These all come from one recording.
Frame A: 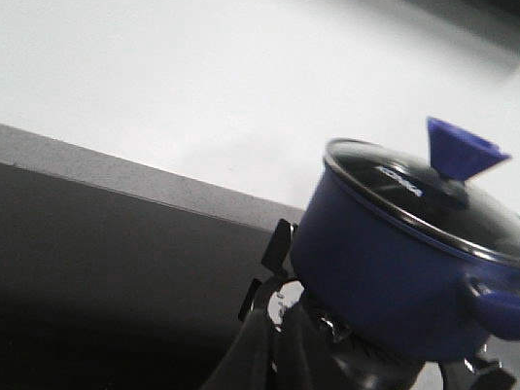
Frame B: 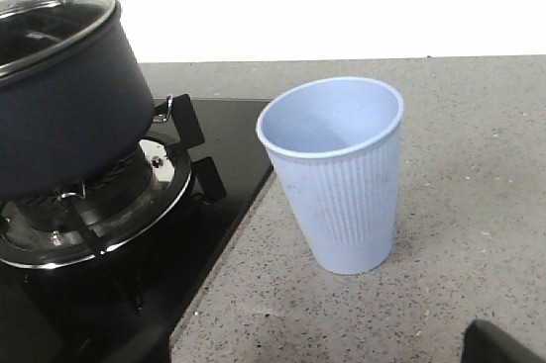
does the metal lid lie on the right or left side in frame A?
right
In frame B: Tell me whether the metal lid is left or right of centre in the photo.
left
